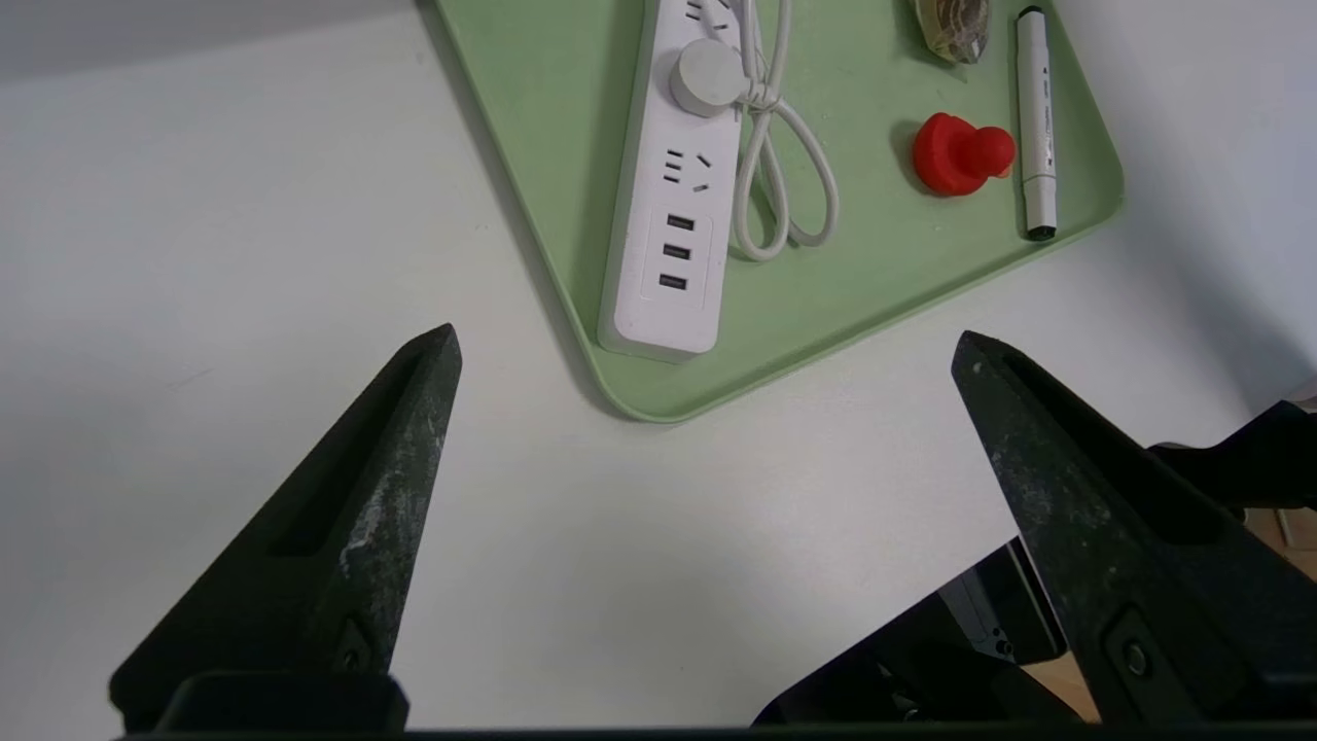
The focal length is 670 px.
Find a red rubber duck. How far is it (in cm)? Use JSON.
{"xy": [957, 154], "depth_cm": 36.5}
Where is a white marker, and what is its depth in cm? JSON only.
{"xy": [1035, 118], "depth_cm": 40.4}
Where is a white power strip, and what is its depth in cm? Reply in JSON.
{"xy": [679, 196], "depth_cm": 29.8}
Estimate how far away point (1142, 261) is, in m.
0.438
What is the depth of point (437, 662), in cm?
27.3
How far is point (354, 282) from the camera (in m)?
0.282
